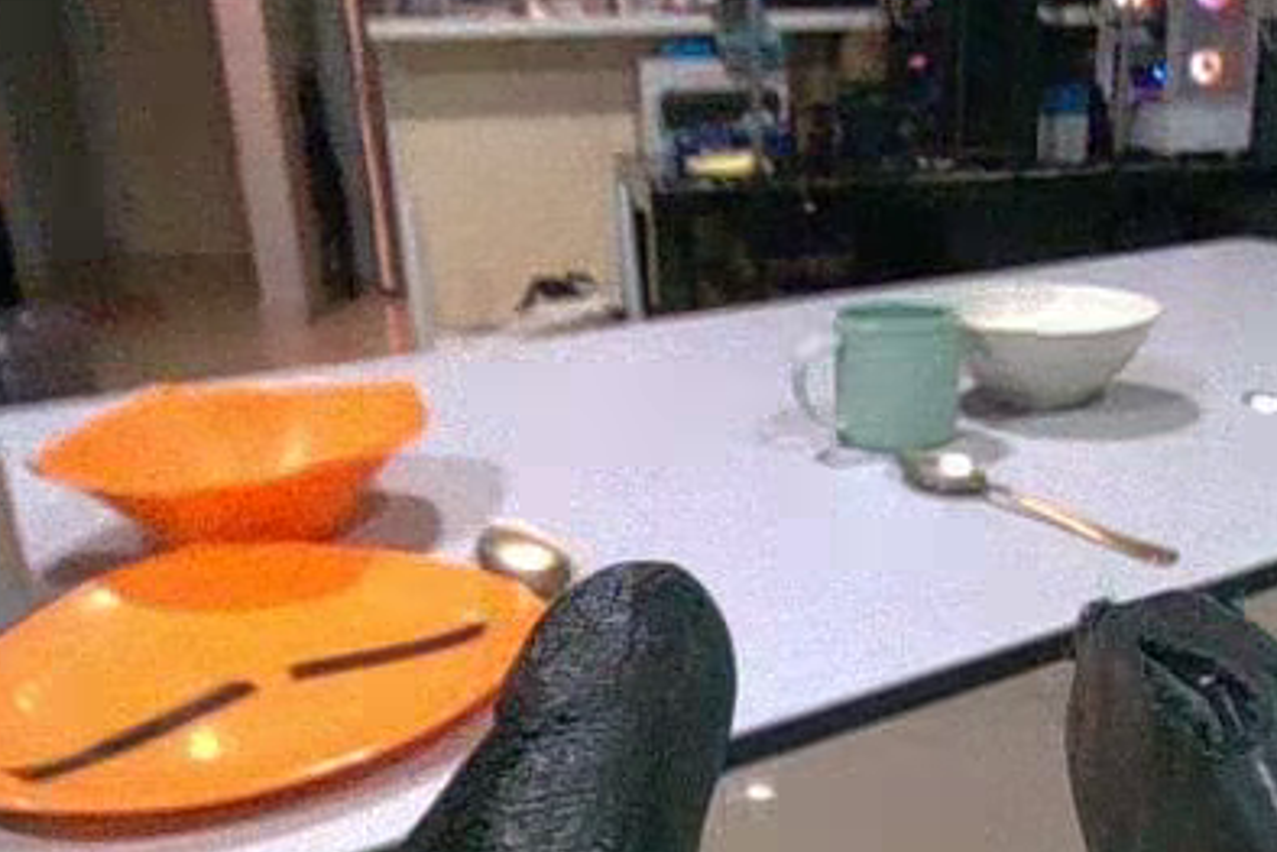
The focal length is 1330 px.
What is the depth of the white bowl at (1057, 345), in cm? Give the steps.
Real span ≈ 10.2 cm
Edges: (970, 345), (1139, 345)
Span in pixels = 1139 − 970 = 169 px
Distance = focal length × real span / span in pixels = 1330 × 10.2 / 169 = 80.3 cm
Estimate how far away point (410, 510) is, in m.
0.669
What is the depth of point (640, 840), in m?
0.067
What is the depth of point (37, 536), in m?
0.644
